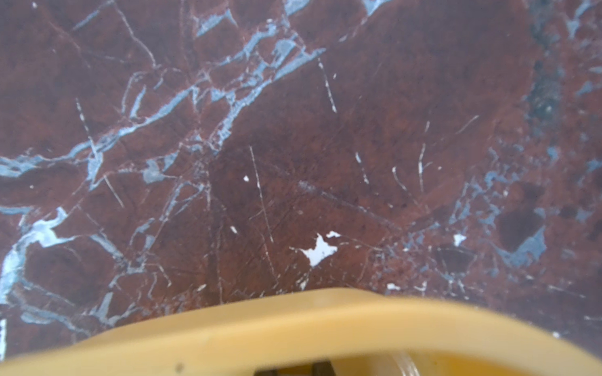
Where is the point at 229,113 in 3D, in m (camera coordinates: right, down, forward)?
(-0.028, -0.026, 0.107)

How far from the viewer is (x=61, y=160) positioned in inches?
4.09

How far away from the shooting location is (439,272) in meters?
0.100

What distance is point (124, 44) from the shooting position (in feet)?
0.359

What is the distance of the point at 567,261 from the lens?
102 mm

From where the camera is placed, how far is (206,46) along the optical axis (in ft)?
0.361

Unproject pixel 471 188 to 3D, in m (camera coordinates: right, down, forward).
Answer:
(0.063, 0.001, 0.104)

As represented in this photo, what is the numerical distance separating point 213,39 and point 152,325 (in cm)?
10.5

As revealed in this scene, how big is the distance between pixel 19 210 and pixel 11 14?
0.074m

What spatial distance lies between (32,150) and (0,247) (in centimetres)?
3.7

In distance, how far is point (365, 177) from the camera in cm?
10.4

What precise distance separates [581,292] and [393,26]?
11.5cm

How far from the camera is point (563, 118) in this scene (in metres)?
0.109

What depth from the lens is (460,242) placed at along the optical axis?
0.102 metres

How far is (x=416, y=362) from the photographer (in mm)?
90

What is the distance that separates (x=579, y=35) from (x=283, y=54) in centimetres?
11.3

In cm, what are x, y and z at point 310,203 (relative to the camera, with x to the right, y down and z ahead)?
(0.3, 0.6, 10.3)

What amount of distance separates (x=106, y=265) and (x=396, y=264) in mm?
109
